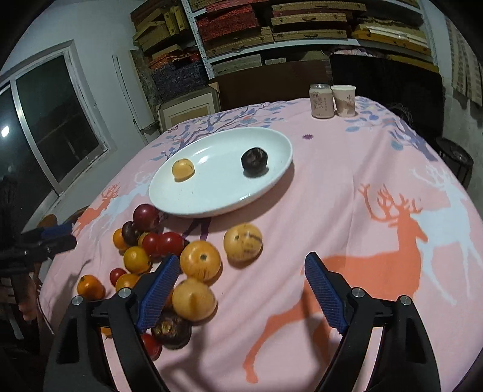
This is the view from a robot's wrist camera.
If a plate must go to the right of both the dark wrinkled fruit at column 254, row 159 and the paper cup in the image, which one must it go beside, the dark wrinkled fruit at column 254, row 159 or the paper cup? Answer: The paper cup
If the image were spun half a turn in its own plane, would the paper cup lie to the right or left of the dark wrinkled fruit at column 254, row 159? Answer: Left
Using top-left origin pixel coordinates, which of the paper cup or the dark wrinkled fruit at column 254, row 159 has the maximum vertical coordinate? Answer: The dark wrinkled fruit
